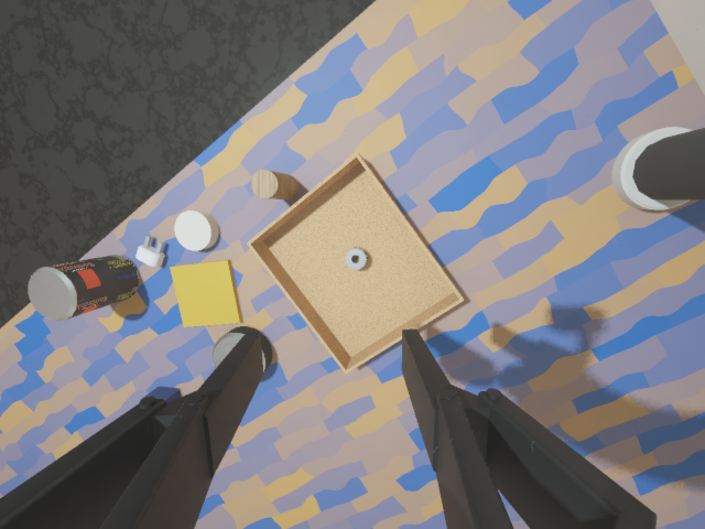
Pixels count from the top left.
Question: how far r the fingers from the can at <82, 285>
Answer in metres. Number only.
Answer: 0.437

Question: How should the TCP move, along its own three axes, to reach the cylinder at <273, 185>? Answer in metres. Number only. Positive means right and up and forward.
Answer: (-0.079, 0.092, 0.240)

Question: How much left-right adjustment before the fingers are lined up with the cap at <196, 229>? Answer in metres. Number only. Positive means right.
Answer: -0.211

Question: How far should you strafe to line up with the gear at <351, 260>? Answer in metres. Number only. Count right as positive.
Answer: 0.013

